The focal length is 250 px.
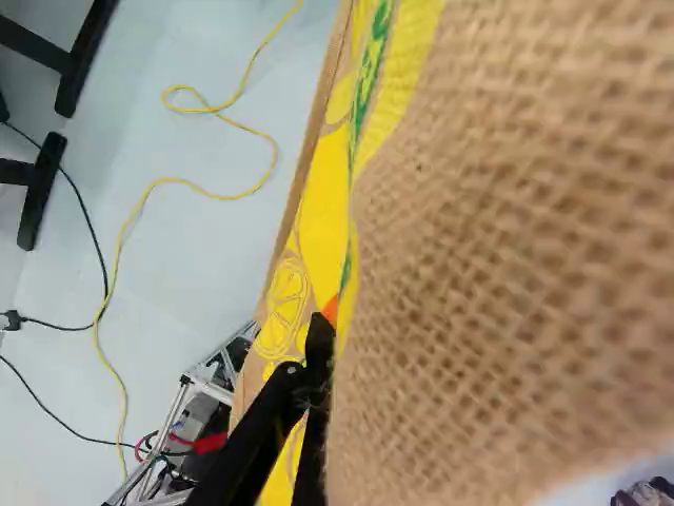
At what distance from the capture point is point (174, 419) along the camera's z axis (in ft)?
2.227

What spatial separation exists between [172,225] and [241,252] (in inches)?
13.85

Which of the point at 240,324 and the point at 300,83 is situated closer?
the point at 300,83

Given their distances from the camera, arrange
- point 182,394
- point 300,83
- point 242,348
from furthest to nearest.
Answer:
point 300,83 → point 242,348 → point 182,394

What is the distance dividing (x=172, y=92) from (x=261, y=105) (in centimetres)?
41.2

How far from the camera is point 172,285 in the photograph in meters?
1.202

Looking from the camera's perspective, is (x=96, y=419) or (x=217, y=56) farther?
(x=96, y=419)

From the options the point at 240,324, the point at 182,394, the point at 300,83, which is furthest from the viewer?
the point at 240,324

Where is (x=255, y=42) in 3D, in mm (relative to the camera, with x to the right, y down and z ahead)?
(-374, -919, 1024)

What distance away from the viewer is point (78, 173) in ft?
3.799

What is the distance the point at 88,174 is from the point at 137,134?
0.313 meters

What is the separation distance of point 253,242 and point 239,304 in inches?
11.77

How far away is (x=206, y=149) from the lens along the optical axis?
1.111 m

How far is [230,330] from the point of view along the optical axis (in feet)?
3.954

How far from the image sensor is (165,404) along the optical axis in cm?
127.6

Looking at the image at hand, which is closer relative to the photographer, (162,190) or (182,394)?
(182,394)

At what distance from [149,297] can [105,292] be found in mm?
232

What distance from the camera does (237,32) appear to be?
1.025 meters

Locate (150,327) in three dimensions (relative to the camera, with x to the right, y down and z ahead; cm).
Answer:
(-96.9, 31.0, 123.9)

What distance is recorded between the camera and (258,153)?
109.3cm

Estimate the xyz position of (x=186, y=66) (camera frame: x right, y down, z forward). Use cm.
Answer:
(-68.5, -85.3, 106.4)

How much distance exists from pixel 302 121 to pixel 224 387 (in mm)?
1003

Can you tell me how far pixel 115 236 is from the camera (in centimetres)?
118.7
